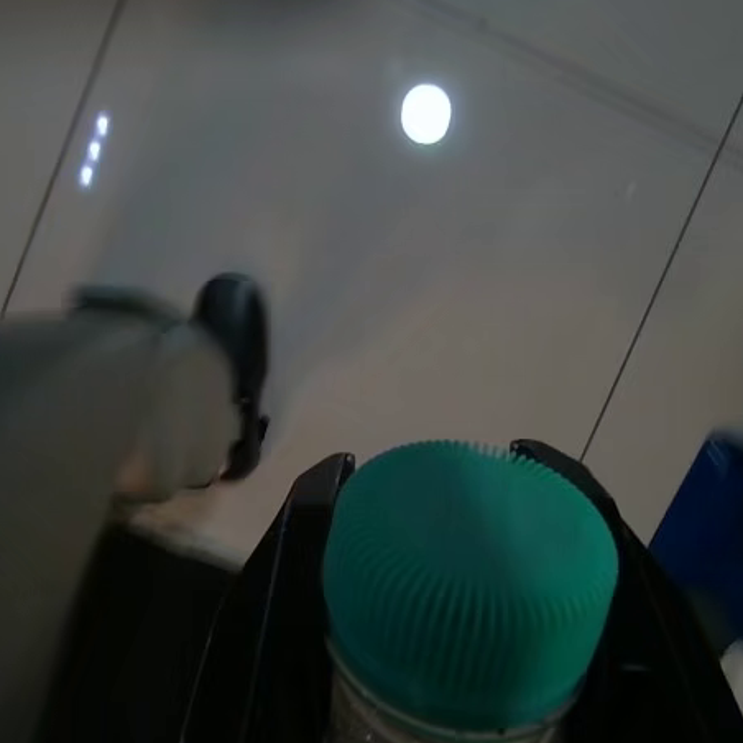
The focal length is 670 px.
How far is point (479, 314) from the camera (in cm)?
63.3
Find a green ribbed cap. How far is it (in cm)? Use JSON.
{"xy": [469, 577], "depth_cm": 6.2}
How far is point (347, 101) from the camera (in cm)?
60.1
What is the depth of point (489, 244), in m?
0.630
